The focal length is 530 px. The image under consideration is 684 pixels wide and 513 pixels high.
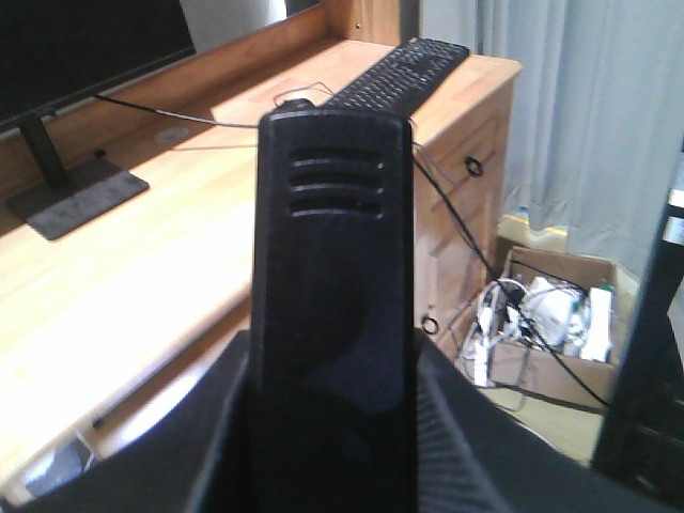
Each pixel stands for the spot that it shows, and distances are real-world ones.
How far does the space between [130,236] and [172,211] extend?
0.077 m

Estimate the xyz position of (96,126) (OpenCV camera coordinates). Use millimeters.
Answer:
(-458, -210, 1048)

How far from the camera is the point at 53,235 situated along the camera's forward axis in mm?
828

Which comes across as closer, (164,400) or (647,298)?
(164,400)

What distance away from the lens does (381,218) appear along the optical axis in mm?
110

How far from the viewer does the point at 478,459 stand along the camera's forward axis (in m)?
0.071

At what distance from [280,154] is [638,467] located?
1.271 meters

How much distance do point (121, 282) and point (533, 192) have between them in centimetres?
145.2

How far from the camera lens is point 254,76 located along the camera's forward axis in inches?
50.59

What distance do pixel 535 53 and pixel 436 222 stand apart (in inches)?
29.20

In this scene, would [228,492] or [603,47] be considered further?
[603,47]

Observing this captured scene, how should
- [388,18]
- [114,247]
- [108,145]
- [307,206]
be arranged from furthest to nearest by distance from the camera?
[388,18] → [108,145] → [114,247] → [307,206]

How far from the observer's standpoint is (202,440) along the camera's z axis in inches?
3.00

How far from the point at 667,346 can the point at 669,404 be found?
0.152 m

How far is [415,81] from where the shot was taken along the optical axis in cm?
109.1

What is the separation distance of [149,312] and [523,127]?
55.10 inches

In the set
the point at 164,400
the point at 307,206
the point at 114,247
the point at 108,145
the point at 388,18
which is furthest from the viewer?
the point at 388,18

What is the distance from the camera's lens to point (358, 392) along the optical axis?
0.102 meters

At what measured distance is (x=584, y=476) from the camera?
2.66 inches

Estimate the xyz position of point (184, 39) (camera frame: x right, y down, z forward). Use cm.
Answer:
(-25.4, -34.0, 93.1)

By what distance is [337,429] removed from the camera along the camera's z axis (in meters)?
0.101

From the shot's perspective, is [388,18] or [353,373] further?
[388,18]

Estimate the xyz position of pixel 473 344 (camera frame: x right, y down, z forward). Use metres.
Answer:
(0.399, 0.309, 1.463)
